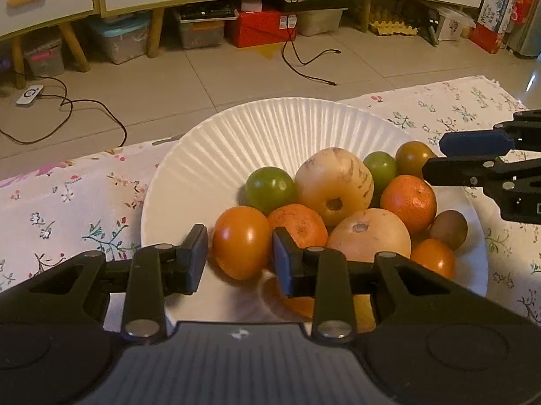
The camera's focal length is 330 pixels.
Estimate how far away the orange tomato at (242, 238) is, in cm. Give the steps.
True size ≈ 3.7 cm
Edges: (237, 279), (246, 206)
Size in the image = √((246 − 237)² + (279 − 206)²) = 74 px
Distance = focal length × true size ÷ size in the image = 330 × 3.7 ÷ 74 = 16.5 cm
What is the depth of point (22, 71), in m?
0.814
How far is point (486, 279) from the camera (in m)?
0.140
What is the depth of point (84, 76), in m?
0.898
